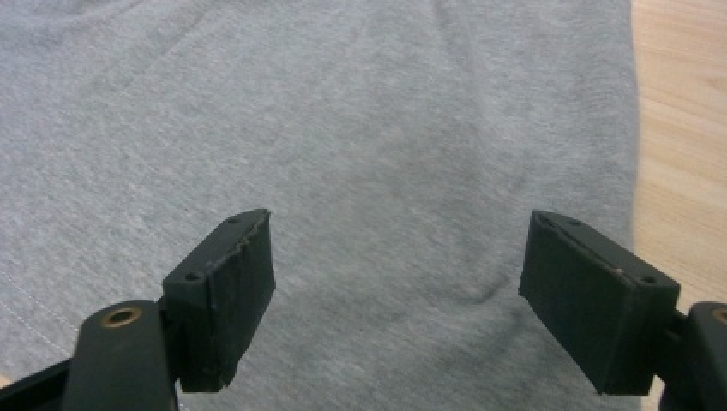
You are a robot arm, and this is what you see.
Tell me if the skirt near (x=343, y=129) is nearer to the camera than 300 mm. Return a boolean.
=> true
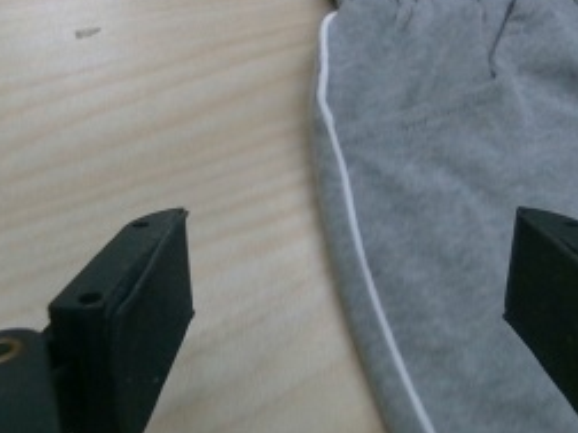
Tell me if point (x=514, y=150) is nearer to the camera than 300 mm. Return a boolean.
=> true
